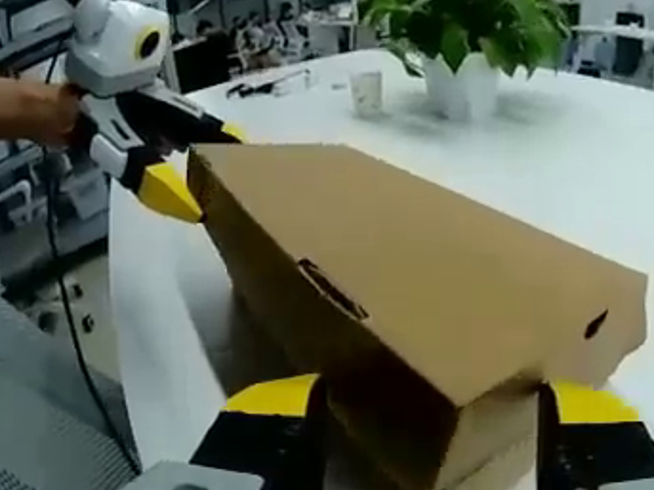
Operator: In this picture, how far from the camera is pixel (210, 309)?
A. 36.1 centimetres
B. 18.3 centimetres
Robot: A
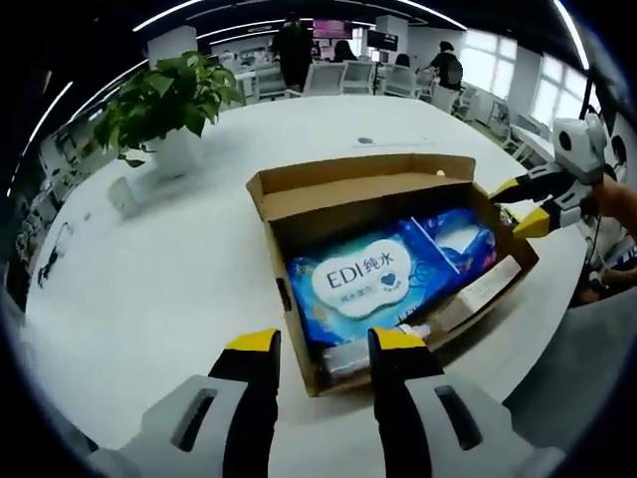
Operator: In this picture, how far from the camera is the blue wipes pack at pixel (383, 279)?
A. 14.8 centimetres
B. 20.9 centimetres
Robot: B
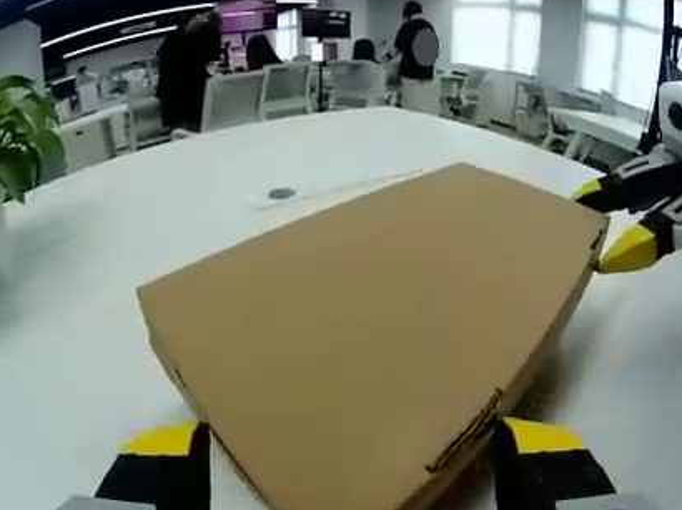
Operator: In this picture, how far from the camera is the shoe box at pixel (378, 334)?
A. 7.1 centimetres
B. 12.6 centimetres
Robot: B
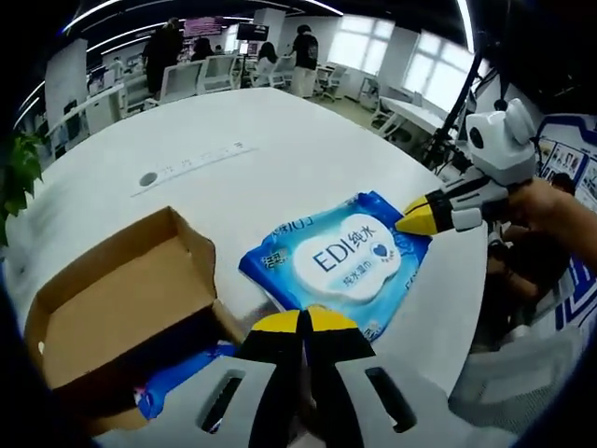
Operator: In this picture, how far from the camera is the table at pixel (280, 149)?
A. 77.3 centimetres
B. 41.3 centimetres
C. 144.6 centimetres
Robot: B
